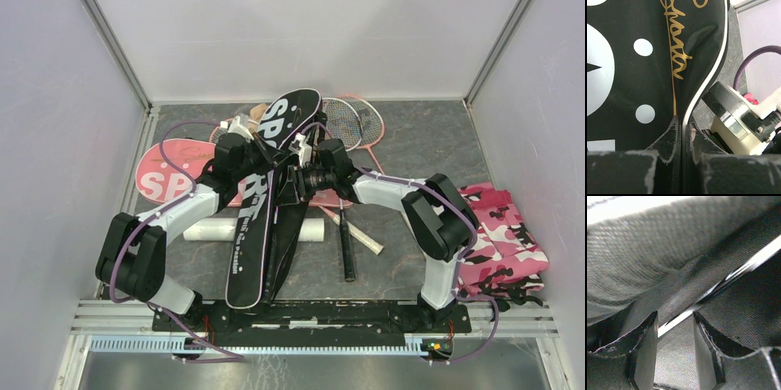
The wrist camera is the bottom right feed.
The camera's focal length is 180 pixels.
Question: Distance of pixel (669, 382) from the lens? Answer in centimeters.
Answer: 19.7 cm

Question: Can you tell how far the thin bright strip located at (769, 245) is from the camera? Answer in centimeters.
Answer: 13.4 cm

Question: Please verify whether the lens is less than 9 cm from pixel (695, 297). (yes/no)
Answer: no

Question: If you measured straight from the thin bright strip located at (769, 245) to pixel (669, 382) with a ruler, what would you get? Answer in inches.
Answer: 6.5 in

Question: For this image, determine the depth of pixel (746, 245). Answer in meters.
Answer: 0.146 m

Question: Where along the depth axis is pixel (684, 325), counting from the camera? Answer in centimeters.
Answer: 18.5 cm

